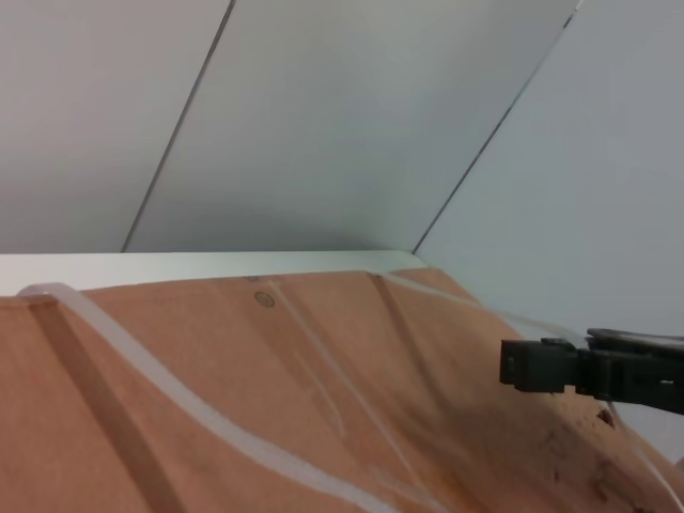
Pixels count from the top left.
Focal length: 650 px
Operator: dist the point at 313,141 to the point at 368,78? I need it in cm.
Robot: 9.1
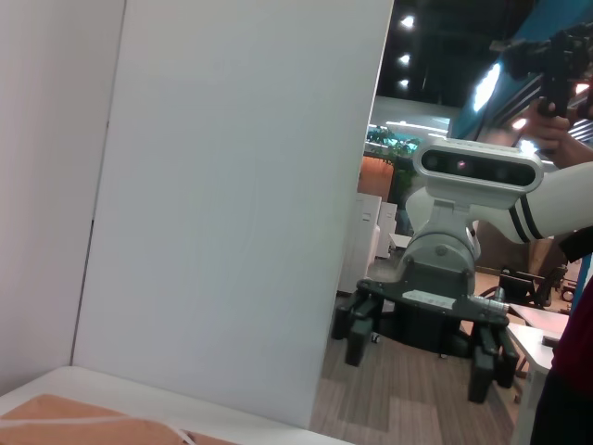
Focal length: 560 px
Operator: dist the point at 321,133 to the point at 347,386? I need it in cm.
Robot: 206.4
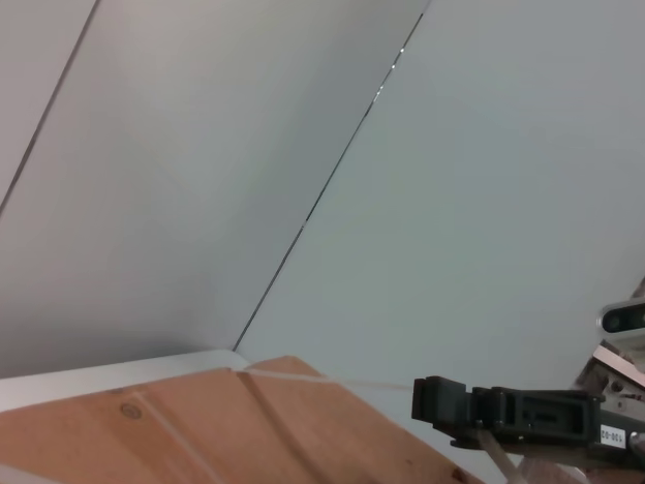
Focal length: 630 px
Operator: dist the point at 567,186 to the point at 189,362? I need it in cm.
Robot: 50.8
